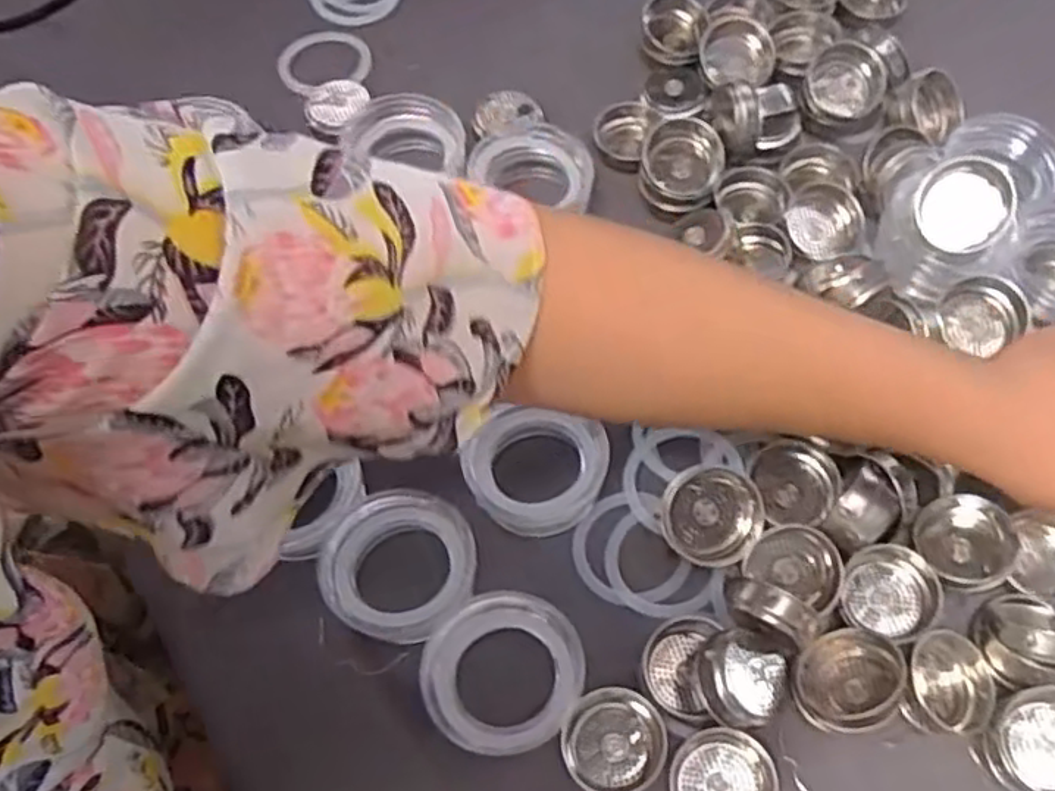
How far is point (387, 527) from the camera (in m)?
0.376
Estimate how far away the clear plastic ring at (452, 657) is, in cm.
37.4
